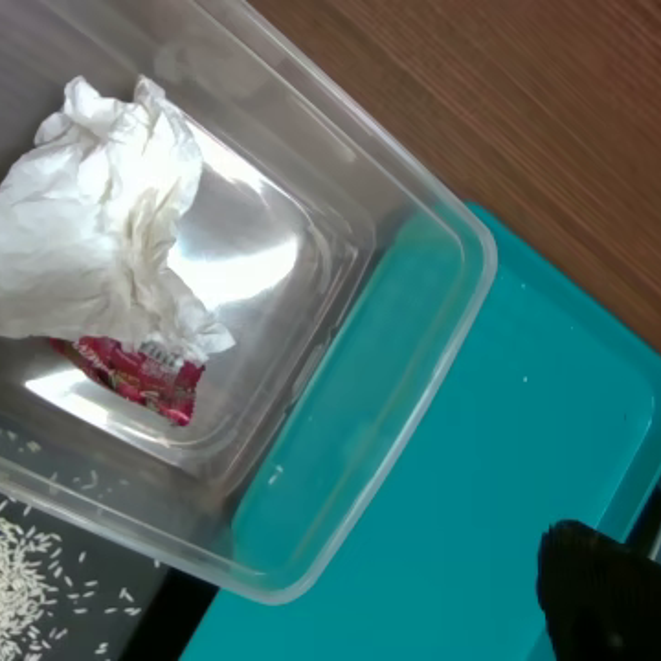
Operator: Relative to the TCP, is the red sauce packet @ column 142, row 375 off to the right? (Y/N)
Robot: N
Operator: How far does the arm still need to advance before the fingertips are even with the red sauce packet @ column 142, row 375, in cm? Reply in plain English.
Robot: The forward distance from the fingertips along the gripper's axis to the red sauce packet @ column 142, row 375 is 16.6 cm.
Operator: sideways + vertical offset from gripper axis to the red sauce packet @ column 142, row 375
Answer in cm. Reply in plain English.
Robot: The sideways and vertical offset from the gripper's axis to the red sauce packet @ column 142, row 375 is 5.3 cm left and 6.6 cm down.
